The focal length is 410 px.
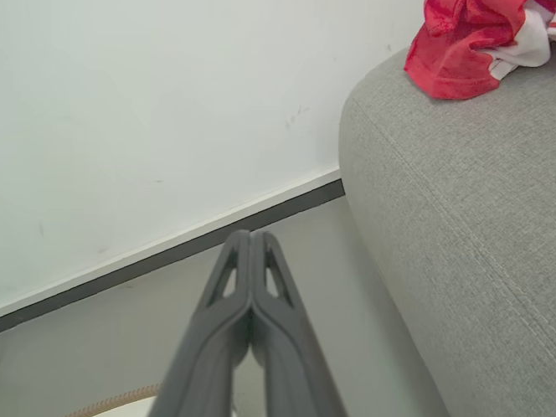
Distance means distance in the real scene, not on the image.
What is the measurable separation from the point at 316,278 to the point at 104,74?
0.50 metres

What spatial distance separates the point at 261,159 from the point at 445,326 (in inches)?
22.23

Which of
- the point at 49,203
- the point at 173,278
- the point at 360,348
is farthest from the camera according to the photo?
the point at 173,278

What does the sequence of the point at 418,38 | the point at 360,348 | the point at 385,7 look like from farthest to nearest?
the point at 385,7 > the point at 360,348 > the point at 418,38

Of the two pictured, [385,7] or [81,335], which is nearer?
[385,7]

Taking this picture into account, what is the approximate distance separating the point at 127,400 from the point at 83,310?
48.1 centimetres

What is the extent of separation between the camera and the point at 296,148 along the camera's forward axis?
795 millimetres

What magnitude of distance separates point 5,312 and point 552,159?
42.12 inches

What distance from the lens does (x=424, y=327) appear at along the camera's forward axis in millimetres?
321

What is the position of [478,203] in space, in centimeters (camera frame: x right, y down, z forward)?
(12.9, -0.3, 27.1)

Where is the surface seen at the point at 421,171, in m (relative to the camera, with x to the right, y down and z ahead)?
(0.111, -0.029, 0.326)

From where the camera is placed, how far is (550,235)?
0.747 feet

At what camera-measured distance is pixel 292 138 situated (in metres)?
0.78

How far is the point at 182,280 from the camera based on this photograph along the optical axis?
85.7 cm

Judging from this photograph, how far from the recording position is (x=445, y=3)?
0.34 meters

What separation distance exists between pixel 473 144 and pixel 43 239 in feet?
2.73

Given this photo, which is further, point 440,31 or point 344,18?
point 344,18

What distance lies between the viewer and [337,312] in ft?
2.15

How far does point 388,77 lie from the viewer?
1.441 feet

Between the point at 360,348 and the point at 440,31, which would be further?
the point at 360,348

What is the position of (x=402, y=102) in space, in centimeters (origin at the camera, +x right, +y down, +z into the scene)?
(11.5, -9.9, 39.1)

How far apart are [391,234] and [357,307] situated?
323mm

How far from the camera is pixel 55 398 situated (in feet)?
2.40
